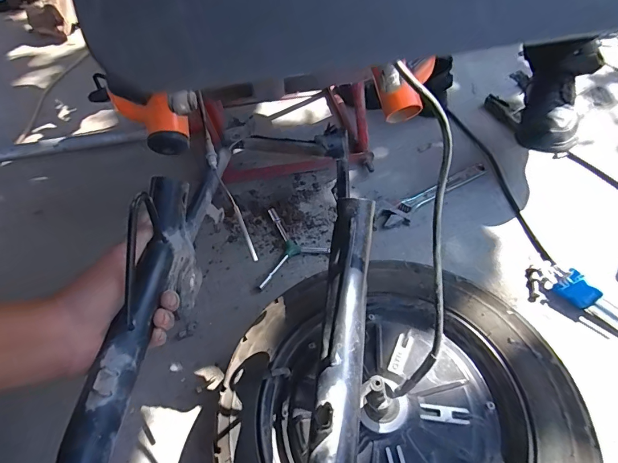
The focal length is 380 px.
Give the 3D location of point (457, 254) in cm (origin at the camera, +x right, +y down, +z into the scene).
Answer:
(26.3, 4.1, 68.8)

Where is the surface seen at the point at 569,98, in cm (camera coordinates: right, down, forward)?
(47.6, -24.5, 72.1)

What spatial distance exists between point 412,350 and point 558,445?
14.5 centimetres

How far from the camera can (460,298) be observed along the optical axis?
450 millimetres

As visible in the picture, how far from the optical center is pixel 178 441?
0.50 m

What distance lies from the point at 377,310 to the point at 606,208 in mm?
584

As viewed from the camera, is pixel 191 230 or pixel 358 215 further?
pixel 191 230

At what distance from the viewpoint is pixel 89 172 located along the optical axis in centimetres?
76.9

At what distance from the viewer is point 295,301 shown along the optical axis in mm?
487

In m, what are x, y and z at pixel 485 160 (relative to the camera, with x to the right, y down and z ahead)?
(0.374, -0.151, 0.827)

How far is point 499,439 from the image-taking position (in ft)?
1.23

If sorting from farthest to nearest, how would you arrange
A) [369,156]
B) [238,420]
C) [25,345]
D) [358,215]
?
1. [369,156]
2. [238,420]
3. [358,215]
4. [25,345]

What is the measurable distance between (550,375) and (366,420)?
186mm

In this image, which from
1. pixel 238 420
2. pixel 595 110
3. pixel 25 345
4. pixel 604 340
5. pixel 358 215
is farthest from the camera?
pixel 595 110

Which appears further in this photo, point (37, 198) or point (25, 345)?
point (37, 198)

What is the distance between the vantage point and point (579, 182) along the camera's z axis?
80.2 cm

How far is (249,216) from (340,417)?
1.609 feet

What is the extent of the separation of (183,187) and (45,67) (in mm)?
970

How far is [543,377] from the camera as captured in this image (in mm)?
384

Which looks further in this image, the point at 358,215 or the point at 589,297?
the point at 589,297

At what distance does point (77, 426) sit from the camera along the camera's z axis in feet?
0.90

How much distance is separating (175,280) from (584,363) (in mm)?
596

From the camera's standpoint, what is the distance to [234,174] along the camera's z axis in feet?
2.54
